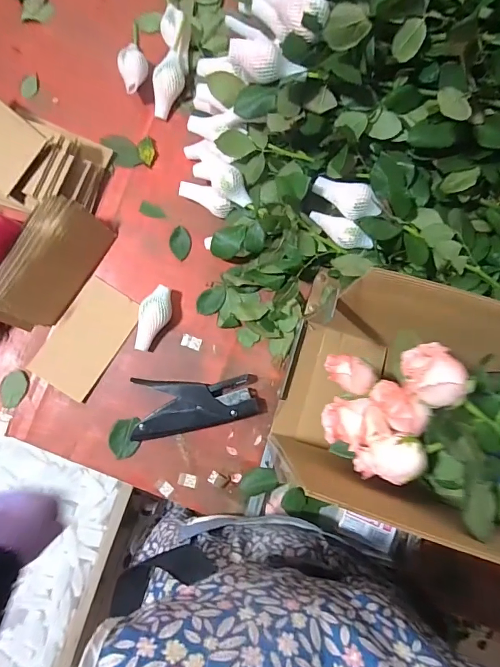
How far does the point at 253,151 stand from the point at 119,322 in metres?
0.259

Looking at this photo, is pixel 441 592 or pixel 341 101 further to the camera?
pixel 441 592

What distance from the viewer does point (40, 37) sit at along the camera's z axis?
0.543 meters

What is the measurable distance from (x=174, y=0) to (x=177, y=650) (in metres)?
0.702

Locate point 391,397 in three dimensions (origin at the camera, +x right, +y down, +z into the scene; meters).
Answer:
(0.104, 0.047, 0.296)

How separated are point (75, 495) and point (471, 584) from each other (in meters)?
0.784

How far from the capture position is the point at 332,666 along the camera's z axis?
21.1 cm

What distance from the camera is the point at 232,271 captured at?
51.6cm

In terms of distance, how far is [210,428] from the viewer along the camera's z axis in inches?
19.90

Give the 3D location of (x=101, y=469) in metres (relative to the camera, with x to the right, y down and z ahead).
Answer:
(-0.178, 0.163, 0.486)

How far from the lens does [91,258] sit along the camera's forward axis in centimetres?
50.3

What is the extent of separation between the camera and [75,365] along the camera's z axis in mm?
499

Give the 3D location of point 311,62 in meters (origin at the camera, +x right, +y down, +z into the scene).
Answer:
(0.063, -0.279, 0.417)

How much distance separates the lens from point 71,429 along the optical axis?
19.50 inches

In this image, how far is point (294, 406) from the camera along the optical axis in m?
0.487

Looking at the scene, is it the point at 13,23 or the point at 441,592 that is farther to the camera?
the point at 13,23

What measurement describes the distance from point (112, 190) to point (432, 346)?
0.433 metres

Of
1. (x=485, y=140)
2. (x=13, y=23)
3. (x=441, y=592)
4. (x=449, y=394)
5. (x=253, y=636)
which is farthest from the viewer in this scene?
(x=13, y=23)

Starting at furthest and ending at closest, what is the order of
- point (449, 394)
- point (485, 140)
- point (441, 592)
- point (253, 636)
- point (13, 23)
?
point (13, 23)
point (441, 592)
point (485, 140)
point (449, 394)
point (253, 636)

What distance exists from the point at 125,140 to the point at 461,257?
0.436m

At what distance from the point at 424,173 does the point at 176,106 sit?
1.069 feet

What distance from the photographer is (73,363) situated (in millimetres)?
499

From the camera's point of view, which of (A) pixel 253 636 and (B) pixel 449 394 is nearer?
(A) pixel 253 636
